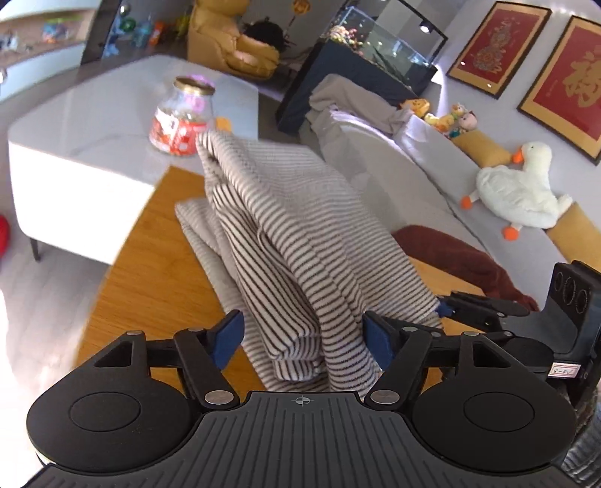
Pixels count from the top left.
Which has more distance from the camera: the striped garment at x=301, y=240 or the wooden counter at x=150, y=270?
wooden counter
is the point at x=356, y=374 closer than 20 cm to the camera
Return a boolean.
true
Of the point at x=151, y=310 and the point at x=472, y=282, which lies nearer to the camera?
point at x=151, y=310
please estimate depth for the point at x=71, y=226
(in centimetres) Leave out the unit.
43.6
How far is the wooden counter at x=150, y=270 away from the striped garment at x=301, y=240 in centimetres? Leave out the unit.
11.4
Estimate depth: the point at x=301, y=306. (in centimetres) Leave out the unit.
14.1
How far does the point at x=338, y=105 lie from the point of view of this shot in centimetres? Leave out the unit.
181.2
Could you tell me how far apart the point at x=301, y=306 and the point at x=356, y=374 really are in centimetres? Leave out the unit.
4.5
